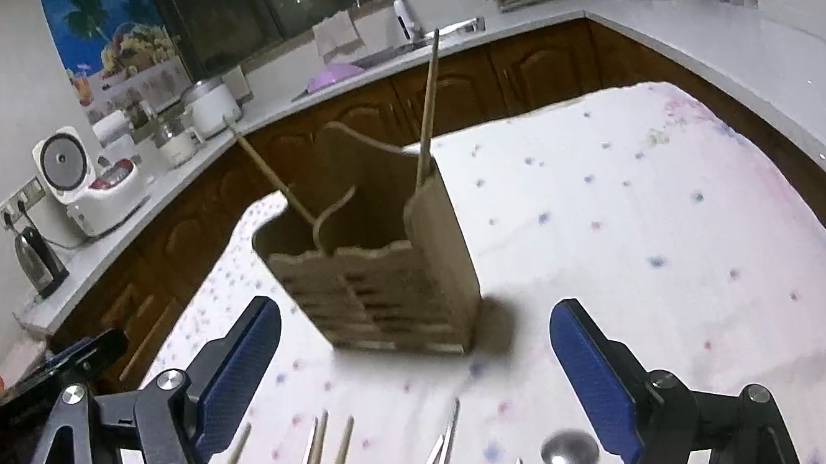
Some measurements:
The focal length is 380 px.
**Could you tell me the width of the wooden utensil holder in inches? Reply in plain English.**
My estimate is 7.0 inches.

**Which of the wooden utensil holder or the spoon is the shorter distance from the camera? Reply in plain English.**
The spoon is closer to the camera.

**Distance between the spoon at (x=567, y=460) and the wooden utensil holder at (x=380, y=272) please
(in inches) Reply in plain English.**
It comes to 7.0 inches.

